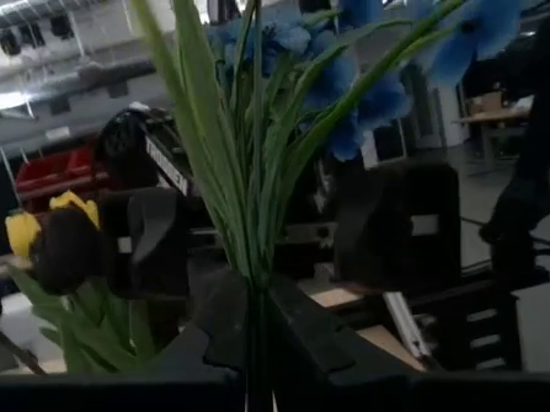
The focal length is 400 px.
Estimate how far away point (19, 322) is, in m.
2.182
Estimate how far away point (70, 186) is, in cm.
366.7
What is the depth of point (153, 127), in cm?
46.2
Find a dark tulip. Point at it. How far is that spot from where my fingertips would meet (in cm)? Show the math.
Where the fingertips would meet: pixel (264, 294), depth ≈ 11.0 cm
Dark tulip: pixel (68, 245), depth ≈ 24.6 cm
Forward = object depth - fingertip depth = 24.6 - 11.0 = 13.6 cm
Right of the fingertips ≈ -10.9 cm
Down from the fingertips ≈ -0.6 cm
Total distance = √(forward² + right² + down²) = √(13.6² + (-10.9)² + (-0.6)²) = 17.4 cm
